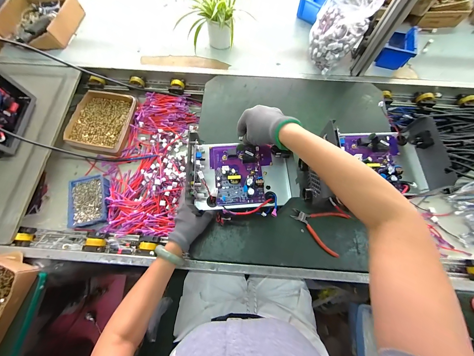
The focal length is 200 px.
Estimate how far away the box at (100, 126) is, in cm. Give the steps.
Edge pixels: (107, 91), (92, 151)
Physical size across the view: about 21.9 cm
Apparent size = sqrt((107 - 92)^2 + (151 - 91)^2) = 62 px
Depth = focal length * physical size / apparent size = 200 * 21.9 / 62 = 70.6 cm
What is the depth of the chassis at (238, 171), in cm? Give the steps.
Edge pixels: (186, 171), (289, 171)
Physical size across the view: about 21.3 cm
Apparent size = 289 - 186 = 103 px
Depth = focal length * physical size / apparent size = 200 * 21.3 / 103 = 41.4 cm
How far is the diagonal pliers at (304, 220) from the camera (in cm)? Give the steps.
Edge pixels: (290, 216), (350, 216)
Physical size across the view: about 15.5 cm
Apparent size = 350 - 290 = 60 px
Depth = focal length * physical size / apparent size = 200 * 15.5 / 60 = 51.7 cm
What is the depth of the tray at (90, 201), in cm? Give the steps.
Edge pixels: (88, 176), (88, 226)
Physical size across the view: about 15.4 cm
Apparent size = 226 - 176 = 50 px
Depth = focal length * physical size / apparent size = 200 * 15.4 / 50 = 61.6 cm
